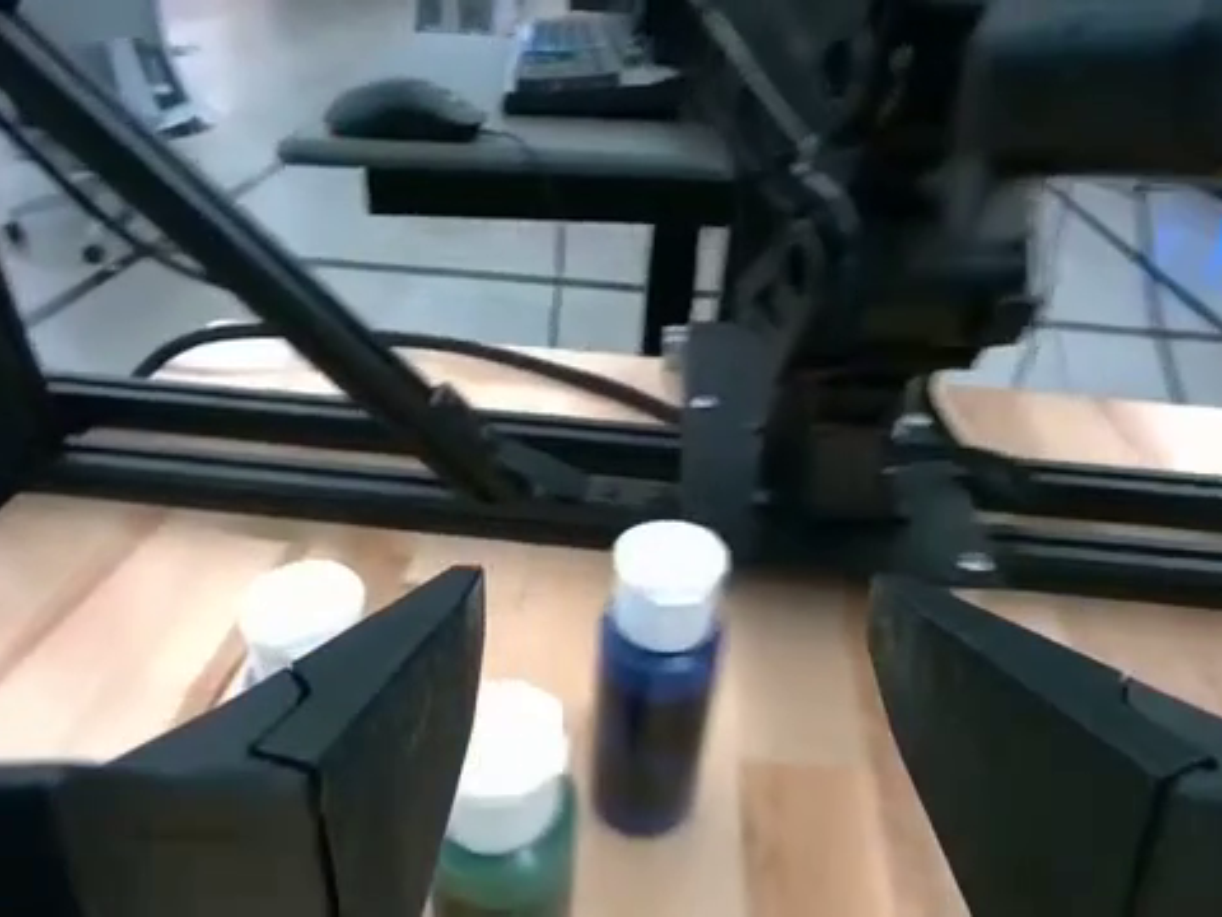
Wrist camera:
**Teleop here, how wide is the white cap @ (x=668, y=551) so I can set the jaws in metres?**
0.025 m

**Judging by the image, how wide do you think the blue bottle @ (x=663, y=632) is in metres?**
0.030 m

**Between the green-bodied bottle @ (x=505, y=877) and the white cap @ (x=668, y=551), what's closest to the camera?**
The green-bodied bottle

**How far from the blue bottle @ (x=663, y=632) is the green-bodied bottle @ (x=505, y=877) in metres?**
0.067 m

